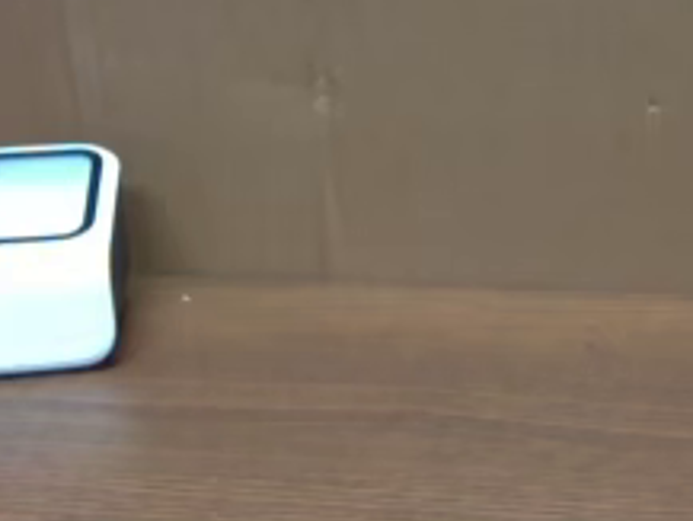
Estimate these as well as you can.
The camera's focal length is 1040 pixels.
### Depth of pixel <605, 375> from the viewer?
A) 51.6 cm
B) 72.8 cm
A

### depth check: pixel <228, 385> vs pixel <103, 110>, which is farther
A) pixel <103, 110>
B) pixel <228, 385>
A

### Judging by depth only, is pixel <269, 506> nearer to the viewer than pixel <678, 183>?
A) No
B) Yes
B

